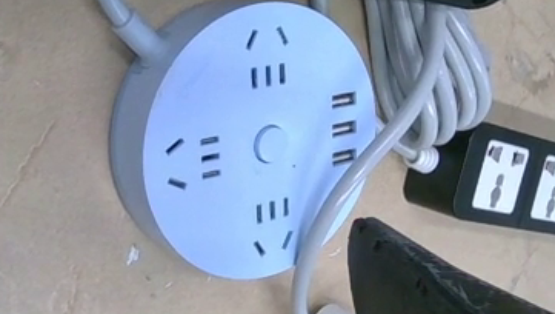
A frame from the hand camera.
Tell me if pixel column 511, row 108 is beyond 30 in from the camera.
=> No.
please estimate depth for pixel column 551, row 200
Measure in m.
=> 0.372 m.
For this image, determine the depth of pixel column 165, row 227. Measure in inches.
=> 9.2 in.
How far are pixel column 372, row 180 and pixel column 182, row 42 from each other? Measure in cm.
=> 14.2 cm.
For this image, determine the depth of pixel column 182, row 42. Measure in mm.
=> 226 mm.
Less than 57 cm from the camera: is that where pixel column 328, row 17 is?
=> Yes.
